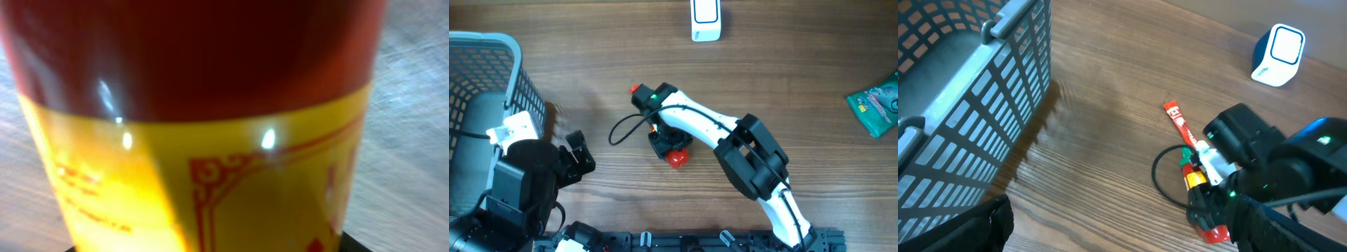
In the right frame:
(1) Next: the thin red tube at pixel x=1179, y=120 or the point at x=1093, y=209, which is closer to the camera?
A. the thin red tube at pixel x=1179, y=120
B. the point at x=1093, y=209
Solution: B. the point at x=1093, y=209
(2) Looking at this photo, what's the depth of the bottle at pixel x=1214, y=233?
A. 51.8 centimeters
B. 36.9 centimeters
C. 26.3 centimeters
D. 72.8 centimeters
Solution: B. 36.9 centimeters
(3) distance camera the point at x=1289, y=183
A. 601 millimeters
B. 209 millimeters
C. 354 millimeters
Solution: B. 209 millimeters
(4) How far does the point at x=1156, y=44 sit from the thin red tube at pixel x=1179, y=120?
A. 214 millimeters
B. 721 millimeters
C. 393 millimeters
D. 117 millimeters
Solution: A. 214 millimeters
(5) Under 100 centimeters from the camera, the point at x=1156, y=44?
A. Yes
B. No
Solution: A. Yes
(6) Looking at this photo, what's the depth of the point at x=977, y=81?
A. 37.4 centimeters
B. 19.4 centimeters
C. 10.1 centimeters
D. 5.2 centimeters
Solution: B. 19.4 centimeters
